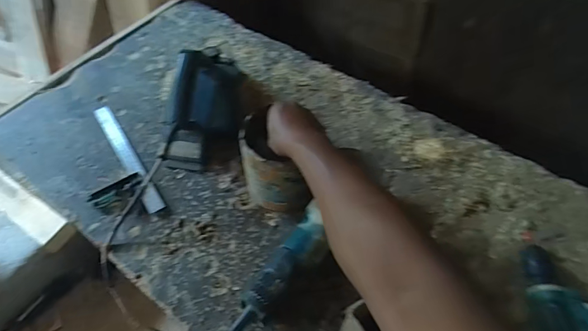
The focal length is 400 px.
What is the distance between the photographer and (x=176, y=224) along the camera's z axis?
0.67m

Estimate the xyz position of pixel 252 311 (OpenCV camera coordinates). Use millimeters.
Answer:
(-57, 201, 541)

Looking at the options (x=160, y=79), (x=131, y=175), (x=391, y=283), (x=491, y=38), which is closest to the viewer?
(x=391, y=283)

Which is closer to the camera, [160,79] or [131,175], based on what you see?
[131,175]

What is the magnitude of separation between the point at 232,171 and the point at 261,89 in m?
0.22

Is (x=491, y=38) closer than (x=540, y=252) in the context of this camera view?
No

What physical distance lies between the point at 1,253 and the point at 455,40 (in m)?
1.46

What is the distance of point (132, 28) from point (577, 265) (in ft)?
3.51

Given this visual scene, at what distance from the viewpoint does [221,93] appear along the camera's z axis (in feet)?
2.43

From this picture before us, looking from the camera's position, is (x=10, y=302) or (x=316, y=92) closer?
(x=316, y=92)

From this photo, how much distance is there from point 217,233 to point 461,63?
0.83 metres

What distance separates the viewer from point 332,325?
22.75 inches

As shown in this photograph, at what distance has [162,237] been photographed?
2.135ft

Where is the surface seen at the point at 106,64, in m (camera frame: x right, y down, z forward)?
(-0.448, -0.241, 0.915)

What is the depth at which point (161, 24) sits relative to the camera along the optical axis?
1013 mm

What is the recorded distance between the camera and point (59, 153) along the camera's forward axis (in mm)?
762

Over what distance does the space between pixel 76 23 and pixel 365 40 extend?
0.89 m

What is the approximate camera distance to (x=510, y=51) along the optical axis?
98.3cm

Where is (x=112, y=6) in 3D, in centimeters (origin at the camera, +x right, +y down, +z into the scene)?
(-58.5, -50.9, 123.4)

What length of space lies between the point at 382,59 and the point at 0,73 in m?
1.23

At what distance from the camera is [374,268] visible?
1.158 ft

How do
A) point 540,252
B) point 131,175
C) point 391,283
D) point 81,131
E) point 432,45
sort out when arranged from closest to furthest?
point 391,283, point 540,252, point 131,175, point 81,131, point 432,45

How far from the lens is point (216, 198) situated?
0.70 metres
